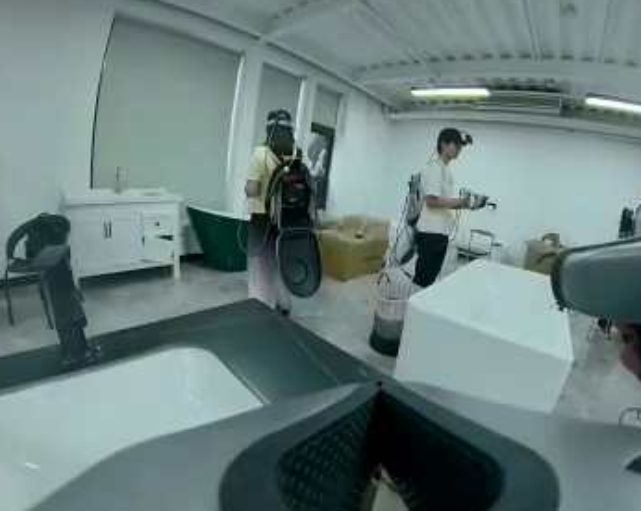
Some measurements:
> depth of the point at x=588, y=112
2.88 metres
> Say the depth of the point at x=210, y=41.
2.73 metres
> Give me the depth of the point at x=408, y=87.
4.29 metres
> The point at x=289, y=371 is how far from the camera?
0.46 metres
